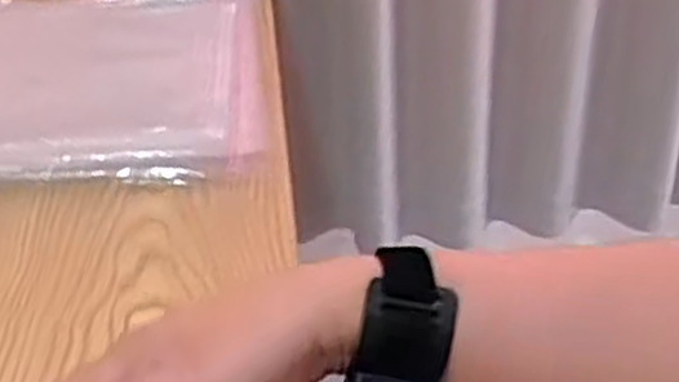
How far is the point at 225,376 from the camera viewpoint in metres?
0.365

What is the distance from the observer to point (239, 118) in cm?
72.2

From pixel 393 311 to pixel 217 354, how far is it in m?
0.071

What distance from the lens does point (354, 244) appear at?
1598mm

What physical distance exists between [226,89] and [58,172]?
166mm

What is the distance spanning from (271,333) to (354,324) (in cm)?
3.4

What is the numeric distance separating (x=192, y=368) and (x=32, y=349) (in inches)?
7.24

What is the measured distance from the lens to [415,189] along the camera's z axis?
5.157 feet

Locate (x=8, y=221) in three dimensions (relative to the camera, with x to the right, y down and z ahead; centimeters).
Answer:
(-21.0, 1.9, 60.8)

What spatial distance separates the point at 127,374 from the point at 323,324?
0.256 feet

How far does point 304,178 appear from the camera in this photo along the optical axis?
155.5 cm

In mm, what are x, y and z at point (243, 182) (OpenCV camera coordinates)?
(-64, -6, 655)

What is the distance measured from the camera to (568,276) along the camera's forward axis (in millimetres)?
394

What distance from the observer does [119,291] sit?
0.552m

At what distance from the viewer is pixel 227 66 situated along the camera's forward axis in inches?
30.88

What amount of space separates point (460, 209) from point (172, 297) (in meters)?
1.088

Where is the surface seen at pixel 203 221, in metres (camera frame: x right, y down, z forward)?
(-0.086, 0.019, 0.618)

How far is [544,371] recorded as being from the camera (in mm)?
405
